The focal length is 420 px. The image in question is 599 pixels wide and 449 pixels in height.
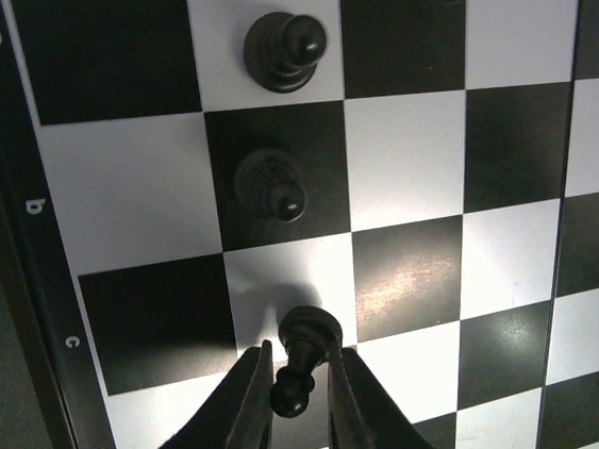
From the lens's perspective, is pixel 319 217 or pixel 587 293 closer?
pixel 319 217

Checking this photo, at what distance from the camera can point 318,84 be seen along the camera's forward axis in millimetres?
92

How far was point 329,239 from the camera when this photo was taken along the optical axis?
0.335 ft

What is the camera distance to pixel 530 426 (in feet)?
0.452

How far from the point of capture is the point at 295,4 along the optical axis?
0.087 m

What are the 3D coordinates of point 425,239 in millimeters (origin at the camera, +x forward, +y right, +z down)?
(109, 33, 4)

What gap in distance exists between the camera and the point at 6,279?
87 millimetres

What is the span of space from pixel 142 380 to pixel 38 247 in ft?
0.128

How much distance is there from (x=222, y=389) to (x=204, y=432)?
13mm

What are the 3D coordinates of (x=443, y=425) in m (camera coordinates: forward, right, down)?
(0.128, 0.044, 0.062)

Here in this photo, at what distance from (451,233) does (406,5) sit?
0.057m

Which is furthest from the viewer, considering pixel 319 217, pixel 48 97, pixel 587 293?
pixel 587 293

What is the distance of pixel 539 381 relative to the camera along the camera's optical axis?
0.437 ft

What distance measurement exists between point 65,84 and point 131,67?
0.013 m

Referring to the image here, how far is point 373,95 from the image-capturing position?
0.314ft

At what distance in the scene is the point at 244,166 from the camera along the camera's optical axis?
88mm

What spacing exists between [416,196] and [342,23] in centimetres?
4.4

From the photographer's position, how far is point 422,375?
4.74 inches

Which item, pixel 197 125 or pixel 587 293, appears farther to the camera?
pixel 587 293

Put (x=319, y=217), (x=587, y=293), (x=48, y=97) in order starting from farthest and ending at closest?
(x=587, y=293)
(x=319, y=217)
(x=48, y=97)

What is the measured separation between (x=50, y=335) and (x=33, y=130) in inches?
1.76

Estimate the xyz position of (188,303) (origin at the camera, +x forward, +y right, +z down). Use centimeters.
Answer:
(9.8, -2.6, 1.9)

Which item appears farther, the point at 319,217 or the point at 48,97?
the point at 319,217
